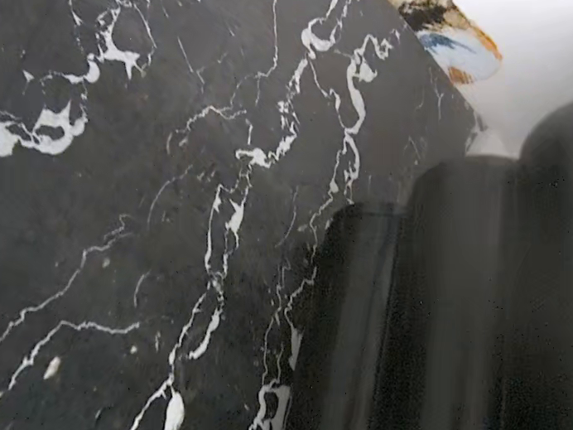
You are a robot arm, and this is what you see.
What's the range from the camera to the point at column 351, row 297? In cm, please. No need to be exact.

25 cm

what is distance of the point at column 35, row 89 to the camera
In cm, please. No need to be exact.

24 cm

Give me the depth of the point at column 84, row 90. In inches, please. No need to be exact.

10 in

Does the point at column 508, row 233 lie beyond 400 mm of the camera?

No

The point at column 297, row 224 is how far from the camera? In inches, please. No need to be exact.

12 in

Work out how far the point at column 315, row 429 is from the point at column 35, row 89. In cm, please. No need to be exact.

18 cm

